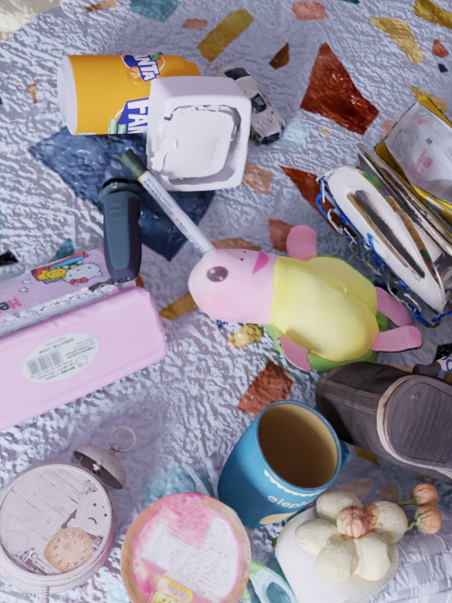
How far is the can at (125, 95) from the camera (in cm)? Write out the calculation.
Edge pixels: (58, 74), (199, 74)
Real size parallel to the image plane ≈ 14.8 cm
Apparent size = 199 - 58 = 141 px
Focal length ≈ 770 px
Distance from the camera = focal length * real size / apparent size = 770 * 14.8 / 141 = 80.8 cm
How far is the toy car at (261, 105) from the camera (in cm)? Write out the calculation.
Edge pixels: (233, 67), (274, 141)
Real size parallel to the image plane ≈ 9.8 cm
Apparent size = sqrt((274 - 233)^2 + (141 - 67)^2) = 85 px
Distance from the camera = focal length * real size / apparent size = 770 * 9.8 / 85 = 88.8 cm
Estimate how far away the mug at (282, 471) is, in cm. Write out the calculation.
Edge pixels: (235, 511), (327, 419)
Real size parallel to the image plane ≈ 11.4 cm
Apparent size = sqrt((327 - 235)^2 + (511 - 419)^2) = 130 px
Distance from the camera = focal length * real size / apparent size = 770 * 11.4 / 130 = 67.5 cm
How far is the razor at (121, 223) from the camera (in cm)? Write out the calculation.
Edge pixels: (121, 178), (118, 283)
Real size parallel to the image plane ≈ 10.0 cm
Apparent size = sqrt((121 - 118)^2 + (283 - 178)^2) = 105 px
Distance from the camera = focal length * real size / apparent size = 770 * 10.0 / 105 = 73.3 cm
